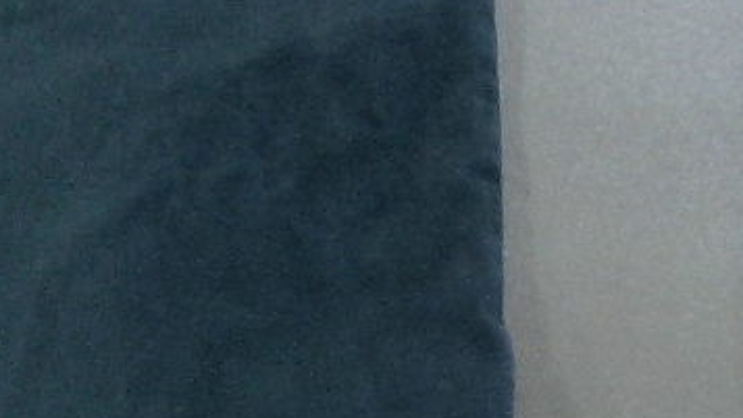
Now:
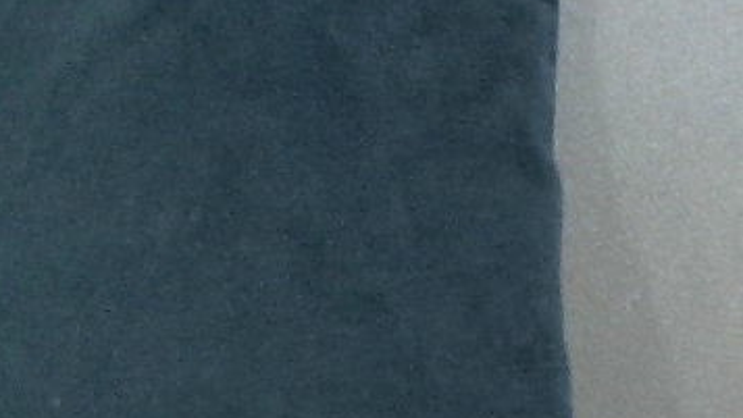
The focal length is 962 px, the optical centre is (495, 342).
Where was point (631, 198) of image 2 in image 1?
[583, 351]
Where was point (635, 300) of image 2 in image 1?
out of view
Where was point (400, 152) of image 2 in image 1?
[367, 327]
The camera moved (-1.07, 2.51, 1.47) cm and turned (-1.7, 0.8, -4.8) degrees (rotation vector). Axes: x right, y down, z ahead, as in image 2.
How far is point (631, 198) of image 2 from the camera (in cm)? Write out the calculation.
Match in image 1: (583, 351)
Lens distortion: small
Corrected for the turn = (583, 351) rotated by (1.7, -0.8, 4.8) degrees = (570, 329)
Shift in y = 329 - 198 = 131 px
Pixels from centre = 329 - 342 = -13 px
Depth = (focal length * move down - pixels from centre * move ahead) / shift = (962 * 2.51 - (-13) * 1.47) / 131 = (2414.62 - (-19.11)) / 131 = 2433.73 / 131 = 18.6 cm
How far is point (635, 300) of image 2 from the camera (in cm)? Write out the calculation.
Match in image 1: out of view, so can't triangulate
Estimated depth ~ 18.3 cm
